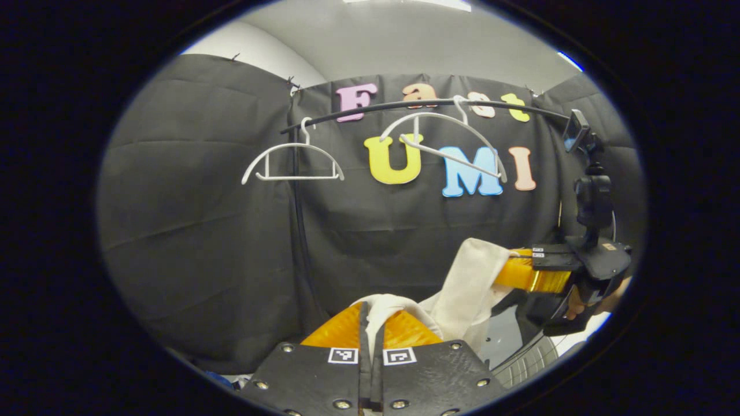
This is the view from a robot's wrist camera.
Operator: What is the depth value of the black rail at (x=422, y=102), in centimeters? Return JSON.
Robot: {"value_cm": 35.8}
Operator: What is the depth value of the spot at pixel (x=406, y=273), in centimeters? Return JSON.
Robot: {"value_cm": 98.4}
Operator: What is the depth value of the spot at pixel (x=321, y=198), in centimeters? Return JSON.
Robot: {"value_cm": 106.7}
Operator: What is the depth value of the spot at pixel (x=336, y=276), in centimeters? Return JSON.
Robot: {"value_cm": 108.5}
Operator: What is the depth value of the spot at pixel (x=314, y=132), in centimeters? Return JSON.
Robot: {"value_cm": 104.7}
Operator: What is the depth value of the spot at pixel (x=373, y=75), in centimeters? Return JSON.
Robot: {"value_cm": 94.7}
